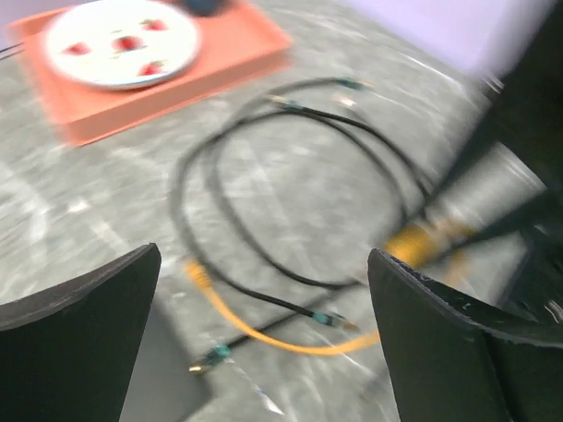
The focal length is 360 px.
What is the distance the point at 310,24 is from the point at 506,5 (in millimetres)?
310

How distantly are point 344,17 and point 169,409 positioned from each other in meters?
0.682

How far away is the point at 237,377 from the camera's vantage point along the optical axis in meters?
0.338

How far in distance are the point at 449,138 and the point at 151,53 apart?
0.455 m

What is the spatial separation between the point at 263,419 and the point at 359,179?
0.301 meters

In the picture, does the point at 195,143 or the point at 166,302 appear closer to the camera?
the point at 166,302

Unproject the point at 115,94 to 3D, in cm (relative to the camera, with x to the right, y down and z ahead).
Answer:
(-22.2, -15.6, 47.9)

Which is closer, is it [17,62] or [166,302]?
[166,302]

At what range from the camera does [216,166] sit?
0.461 m

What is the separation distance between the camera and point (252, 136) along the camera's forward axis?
0.494 meters

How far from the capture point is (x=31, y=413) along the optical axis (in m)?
0.075

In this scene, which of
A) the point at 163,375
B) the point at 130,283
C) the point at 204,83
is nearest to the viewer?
the point at 130,283

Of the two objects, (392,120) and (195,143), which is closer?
(195,143)

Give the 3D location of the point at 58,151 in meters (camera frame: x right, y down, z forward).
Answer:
(-0.278, -0.074, 0.444)

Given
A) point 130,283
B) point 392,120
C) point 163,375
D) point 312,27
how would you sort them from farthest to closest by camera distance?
point 312,27 > point 392,120 > point 163,375 > point 130,283

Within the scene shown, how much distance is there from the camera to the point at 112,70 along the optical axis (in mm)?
489

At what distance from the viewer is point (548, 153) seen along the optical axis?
14.3 cm

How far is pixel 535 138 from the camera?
0.474ft

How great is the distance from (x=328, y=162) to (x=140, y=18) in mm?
370

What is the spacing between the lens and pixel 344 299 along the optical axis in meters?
0.390

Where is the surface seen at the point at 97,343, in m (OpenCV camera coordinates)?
(-0.051, 0.037, 0.099)

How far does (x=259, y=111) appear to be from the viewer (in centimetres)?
51.9

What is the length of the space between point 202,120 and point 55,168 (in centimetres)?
19.2
